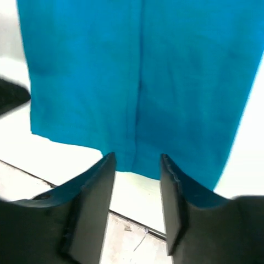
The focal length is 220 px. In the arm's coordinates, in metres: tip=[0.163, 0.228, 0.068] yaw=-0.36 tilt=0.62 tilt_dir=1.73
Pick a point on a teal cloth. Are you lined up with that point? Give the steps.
Teal cloth: at (146, 82)
Where the gripper would land, going straight down: (158, 135)
Offset right in the picture ≈ -0.010 m
Offset up in the picture ≈ 0.046 m
Picture right, in the arm's axes = (cos(yaw), sin(yaw)) = (cos(-0.36), sin(-0.36)) = (0.936, -0.352)
Picture up, in the arm's axes = (-sin(yaw), cos(yaw)) = (0.352, 0.936)
Move = offset right * picture right + offset up * picture up = -0.010 * (0.936, -0.352) + 0.046 * (0.352, 0.936) = (0.007, 0.047) m
Goal = tip + move = (0.163, 0.228) + (0.007, 0.047) = (0.170, 0.275) m
Length of the move = sqrt(0.007^2 + 0.047^2) = 0.048 m
Lined up (within 0.02 m)? 0.048 >= 0.02, so no
